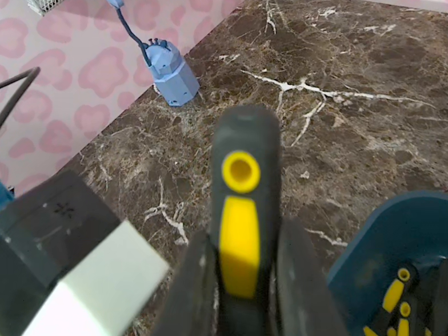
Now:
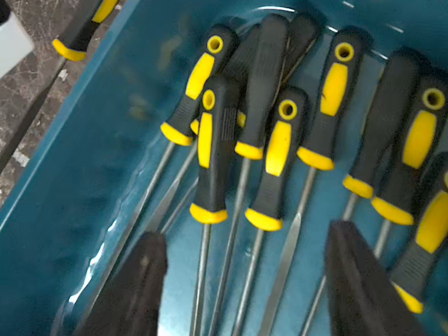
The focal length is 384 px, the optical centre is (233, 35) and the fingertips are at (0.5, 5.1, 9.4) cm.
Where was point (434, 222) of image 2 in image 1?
out of view
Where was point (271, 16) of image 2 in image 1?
[447, 261]
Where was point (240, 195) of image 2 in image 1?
out of view
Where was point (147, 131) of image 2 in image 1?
[352, 329]
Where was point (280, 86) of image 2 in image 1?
out of view
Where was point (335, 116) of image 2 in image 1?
out of view
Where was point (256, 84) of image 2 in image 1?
[439, 307]
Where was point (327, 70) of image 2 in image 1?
out of view
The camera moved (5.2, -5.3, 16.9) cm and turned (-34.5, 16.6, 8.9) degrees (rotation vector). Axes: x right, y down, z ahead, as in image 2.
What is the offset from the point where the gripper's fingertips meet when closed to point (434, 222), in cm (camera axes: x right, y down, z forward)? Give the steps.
Match in image 1: out of view, so can't triangulate
Depth ~ 15.2 cm
Right of the camera ~ 8.0 cm
Down from the camera ~ 6.9 cm
From the fingertips = (right, down, depth) - fingertips = (8.0, 6.9, 15.2) - (0.5, 5.1, 9.4) = (7.5, 1.8, 5.8) cm
Would the fingertips close on that exact spot? no
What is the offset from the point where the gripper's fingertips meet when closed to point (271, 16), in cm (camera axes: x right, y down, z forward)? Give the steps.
Match in image 1: (447, 261)
Lens distortion: small
Corrected for the turn = (447, 261) rotated by (34.5, -16.6, -8.9) degrees = (310, -21)
Shift in x = 310 - 271 = 39 px
Pixels from centre = 310 - 233 = 77 px
Depth = (focal length * move right - pixels from centre * move ahead) / shift = (384 * 5.2 - 77 * 16.9) / 39 = (1996.8 - 1301.3) / 39 = 695.5 / 39 = 17.8 cm
Right of the camera = (x - centre x) * depth / focal length = (271 - 233) * 17.8 / 384 = 1.8 cm
Down from the camera = (y - centre y) * depth / focal length = (16 - 35) * 17.8 / 384 = -0.9 cm
From the fingertips = (right, down, depth) - fingertips = (1.8, -0.9, 17.8) - (0.5, 5.1, 9.4) = (1.3, -6.0, 8.4) cm
Would the fingertips close on that exact spot? no
